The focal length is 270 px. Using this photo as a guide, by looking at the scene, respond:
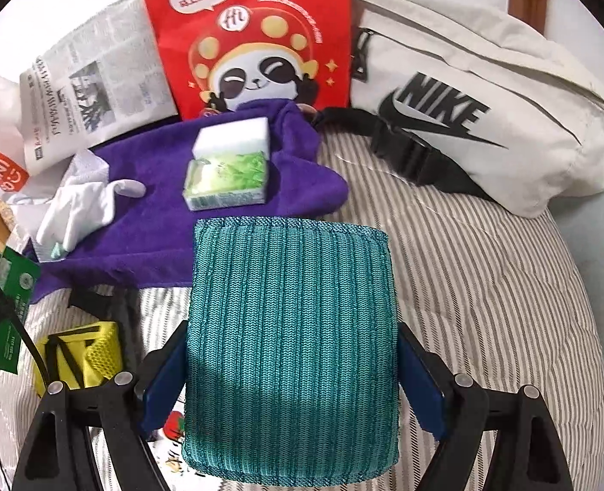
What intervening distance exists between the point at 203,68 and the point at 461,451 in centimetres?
37.1

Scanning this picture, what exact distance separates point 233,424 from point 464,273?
198 millimetres

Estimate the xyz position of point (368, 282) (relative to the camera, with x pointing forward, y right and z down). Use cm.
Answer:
(10.9, 2.8, 1.6)

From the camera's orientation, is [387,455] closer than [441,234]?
Yes

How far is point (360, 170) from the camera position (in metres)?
0.26

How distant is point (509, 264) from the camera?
18.9cm

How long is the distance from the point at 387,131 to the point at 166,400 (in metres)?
0.28

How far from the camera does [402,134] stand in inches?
9.27

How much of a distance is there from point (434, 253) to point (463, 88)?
0.16m

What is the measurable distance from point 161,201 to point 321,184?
17.5cm

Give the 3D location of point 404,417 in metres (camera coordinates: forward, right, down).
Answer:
(0.134, 0.067, 0.109)

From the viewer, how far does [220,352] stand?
0.09 meters

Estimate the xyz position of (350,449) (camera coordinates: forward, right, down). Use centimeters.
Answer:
(7.7, 1.9, 7.7)

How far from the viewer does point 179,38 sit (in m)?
0.21

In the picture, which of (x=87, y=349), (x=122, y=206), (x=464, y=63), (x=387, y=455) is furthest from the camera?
(x=122, y=206)

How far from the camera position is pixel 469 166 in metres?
0.22

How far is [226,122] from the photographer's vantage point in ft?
0.94

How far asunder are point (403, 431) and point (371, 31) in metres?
0.36

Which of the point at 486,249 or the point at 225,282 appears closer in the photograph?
the point at 225,282

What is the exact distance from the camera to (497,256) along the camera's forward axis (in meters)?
0.19

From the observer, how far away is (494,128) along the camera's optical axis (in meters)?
0.18

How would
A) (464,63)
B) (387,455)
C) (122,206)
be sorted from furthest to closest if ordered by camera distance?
(122,206) > (464,63) > (387,455)

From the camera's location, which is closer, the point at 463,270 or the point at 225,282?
the point at 225,282
